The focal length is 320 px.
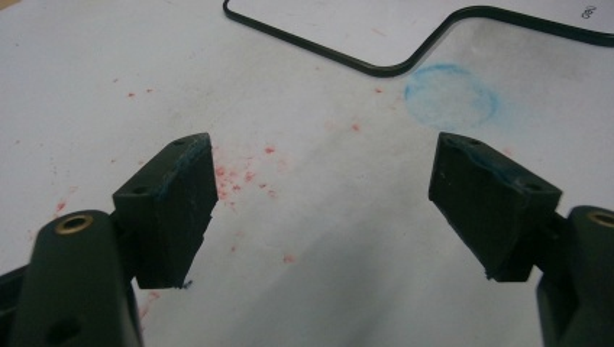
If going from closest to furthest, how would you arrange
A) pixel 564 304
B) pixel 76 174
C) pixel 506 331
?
pixel 564 304, pixel 506 331, pixel 76 174

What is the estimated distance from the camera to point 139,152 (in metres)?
0.174

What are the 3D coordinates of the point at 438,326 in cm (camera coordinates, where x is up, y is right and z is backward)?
(-5.4, 4.6, -11.0)

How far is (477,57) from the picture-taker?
0.585 feet

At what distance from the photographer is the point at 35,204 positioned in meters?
0.163

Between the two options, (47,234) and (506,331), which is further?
(506,331)

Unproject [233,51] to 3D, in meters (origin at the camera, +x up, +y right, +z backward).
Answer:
(0.084, -0.050, -0.213)

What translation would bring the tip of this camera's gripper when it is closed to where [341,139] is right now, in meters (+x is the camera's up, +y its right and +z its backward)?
(0.013, 0.012, -0.053)

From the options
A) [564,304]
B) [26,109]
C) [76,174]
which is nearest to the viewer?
[564,304]

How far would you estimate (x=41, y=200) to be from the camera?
16.5 centimetres

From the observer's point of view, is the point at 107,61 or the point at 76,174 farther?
the point at 107,61

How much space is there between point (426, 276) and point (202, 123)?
0.139m

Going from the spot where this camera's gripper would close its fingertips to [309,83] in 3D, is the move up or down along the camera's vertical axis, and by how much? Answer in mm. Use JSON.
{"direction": "up", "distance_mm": 49}

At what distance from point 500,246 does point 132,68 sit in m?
0.240

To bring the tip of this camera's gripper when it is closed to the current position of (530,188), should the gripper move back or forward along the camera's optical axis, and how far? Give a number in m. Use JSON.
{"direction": "back", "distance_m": 0.036}

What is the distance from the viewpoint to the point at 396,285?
4.69 inches

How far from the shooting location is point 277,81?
0.190 meters

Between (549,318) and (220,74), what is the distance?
0.197 m

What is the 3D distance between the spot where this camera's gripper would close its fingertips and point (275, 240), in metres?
0.047

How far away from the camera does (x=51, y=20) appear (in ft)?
0.906

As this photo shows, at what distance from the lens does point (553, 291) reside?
0.067m

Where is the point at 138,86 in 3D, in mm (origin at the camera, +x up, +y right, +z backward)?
(58, -112, -208)

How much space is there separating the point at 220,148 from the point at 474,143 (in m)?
0.121

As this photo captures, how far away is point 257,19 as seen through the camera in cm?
22.5

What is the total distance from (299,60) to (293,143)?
6.7 cm

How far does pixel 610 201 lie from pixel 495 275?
87mm

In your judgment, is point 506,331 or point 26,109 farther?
point 26,109
